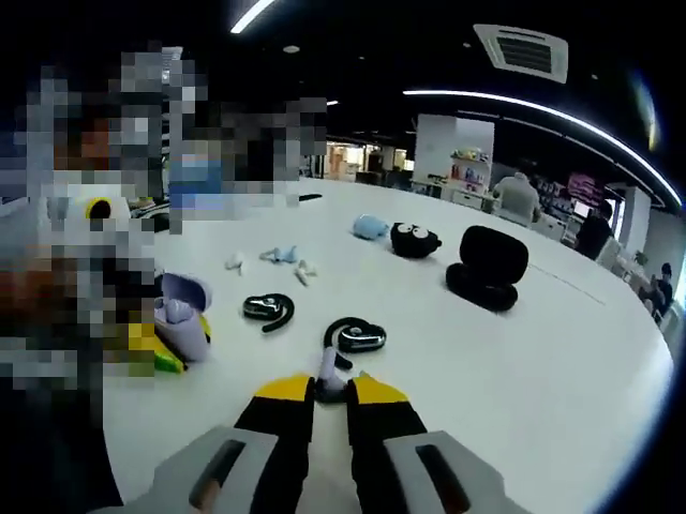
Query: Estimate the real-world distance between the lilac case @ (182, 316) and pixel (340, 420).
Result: 0.108 meters.
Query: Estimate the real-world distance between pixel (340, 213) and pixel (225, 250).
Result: 0.288 meters.
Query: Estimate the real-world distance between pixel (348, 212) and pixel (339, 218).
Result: 0.069 meters.
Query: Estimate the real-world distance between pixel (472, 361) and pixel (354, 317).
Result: 0.099 meters.
